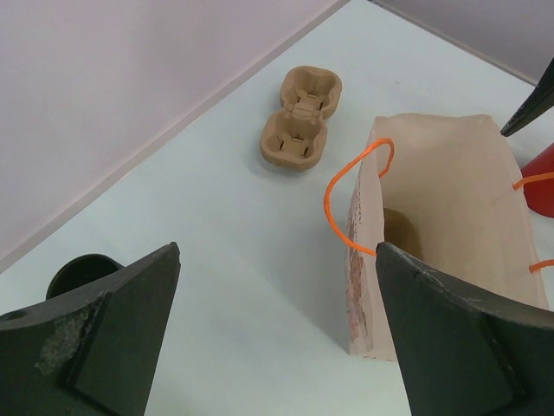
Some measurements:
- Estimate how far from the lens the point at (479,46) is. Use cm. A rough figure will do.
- approx. 76 centimeters
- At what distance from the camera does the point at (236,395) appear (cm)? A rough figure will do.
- approx. 46 centimeters
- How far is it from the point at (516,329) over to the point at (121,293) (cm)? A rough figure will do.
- approx. 9 centimeters
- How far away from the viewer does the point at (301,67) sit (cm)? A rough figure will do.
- approx. 63 centimeters
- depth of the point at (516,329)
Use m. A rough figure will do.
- approx. 0.06 meters
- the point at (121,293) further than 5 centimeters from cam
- yes
